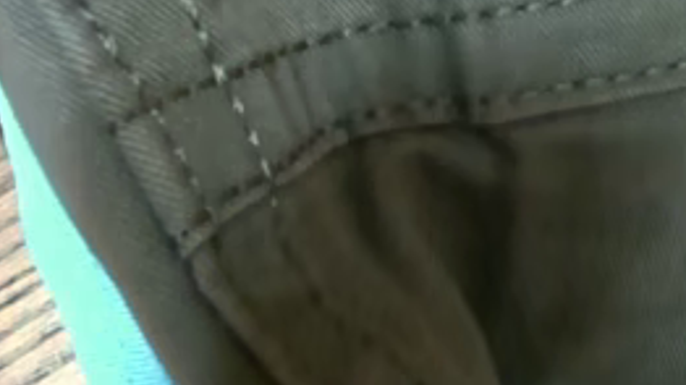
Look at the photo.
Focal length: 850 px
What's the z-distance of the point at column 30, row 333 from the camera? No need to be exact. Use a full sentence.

The z-distance from the camera to the point at column 30, row 333 is 0.13 metres.

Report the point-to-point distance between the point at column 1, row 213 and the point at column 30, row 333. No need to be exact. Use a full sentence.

Measured point to point, the point at column 1, row 213 and the point at column 30, row 333 are 0.02 metres apart.

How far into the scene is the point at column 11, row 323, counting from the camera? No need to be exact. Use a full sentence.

The depth of the point at column 11, row 323 is 0.13 metres.

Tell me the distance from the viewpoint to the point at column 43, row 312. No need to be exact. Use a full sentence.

The camera is separated from the point at column 43, row 312 by 0.13 metres.

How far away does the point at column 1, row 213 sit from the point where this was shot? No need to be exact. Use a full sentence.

In this image, the depth of the point at column 1, row 213 is roughly 0.13 metres.

